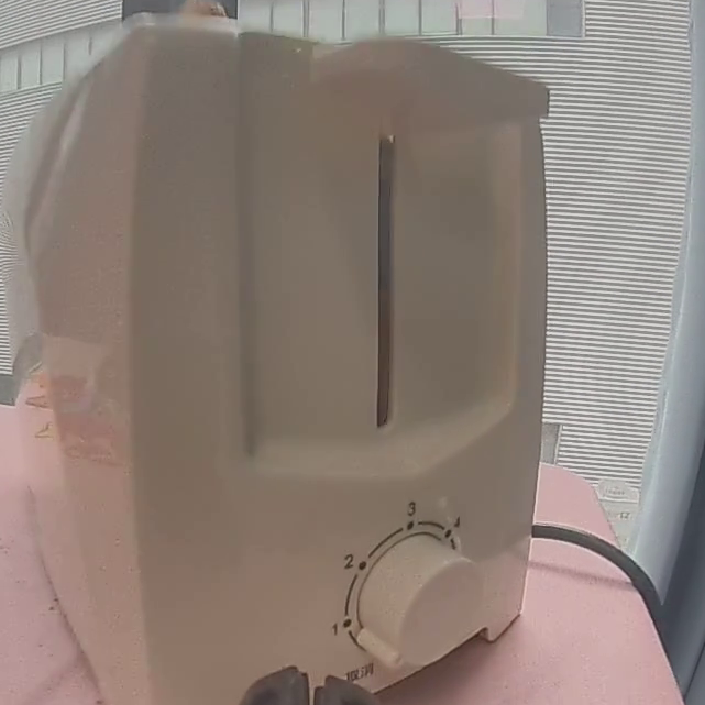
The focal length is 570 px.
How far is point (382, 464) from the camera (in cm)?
12.5
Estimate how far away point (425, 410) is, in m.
0.134
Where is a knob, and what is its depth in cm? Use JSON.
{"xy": [422, 603], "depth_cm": 12.4}
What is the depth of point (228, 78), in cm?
9.1
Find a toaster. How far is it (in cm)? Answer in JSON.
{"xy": [276, 251], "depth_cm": 10.0}
